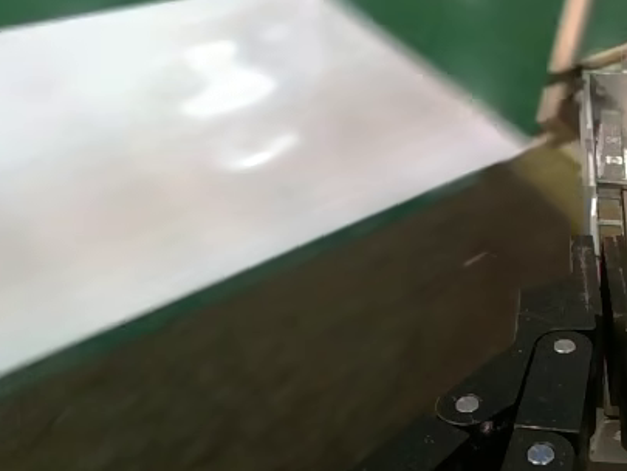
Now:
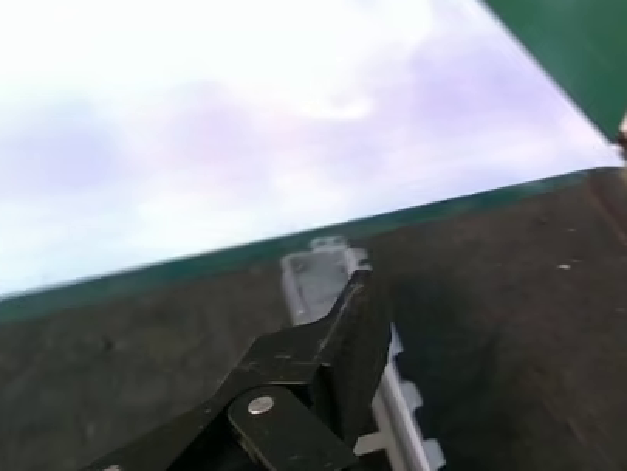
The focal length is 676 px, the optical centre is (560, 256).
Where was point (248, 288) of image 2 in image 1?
[175, 342]
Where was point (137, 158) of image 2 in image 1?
[57, 244]
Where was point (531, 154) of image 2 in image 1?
[443, 162]
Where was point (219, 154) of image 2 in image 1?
[138, 223]
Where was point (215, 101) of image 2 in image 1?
[125, 174]
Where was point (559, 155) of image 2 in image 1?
[471, 158]
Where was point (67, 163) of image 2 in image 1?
out of view
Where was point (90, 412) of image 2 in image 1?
out of view
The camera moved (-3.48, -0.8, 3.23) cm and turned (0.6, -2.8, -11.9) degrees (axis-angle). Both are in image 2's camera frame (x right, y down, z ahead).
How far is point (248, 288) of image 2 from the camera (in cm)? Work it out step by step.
Same point in image 1: (175, 342)
Lens distortion: small
Corrected for the turn = (175, 342) rotated by (-0.6, 2.8, 11.9) degrees = (207, 271)
Shift in x = 207 - 248 = -41 px
Pixels from centre = 207 - 560 = -353 px
Depth = (focal length * move right - pixels from centre * move ahead) / shift = (676 * (-3.48) - (-353) * 3.23) / (-41) = (-2352.48 - (-1140.19)) / (-41) = -1212.29 / (-41) = 29.6 cm
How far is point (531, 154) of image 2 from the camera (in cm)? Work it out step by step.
Same point in image 1: (443, 162)
Lens distortion: small
Corrected for the turn = (443, 162) rotated by (-0.6, 2.8, 11.9) degrees = (498, 151)
Shift in x = 498 - 531 = -33 px
Pixels from centre = 498 - 560 = -62 px
Depth = (focal length * move right - pixels from centre * move ahead) / shift = (676 * (-3.48) - (-62) * 3.23) / (-33) = (-2352.48 - (-200.26)) / (-33) = -2152.22 / (-33) = 65.2 cm
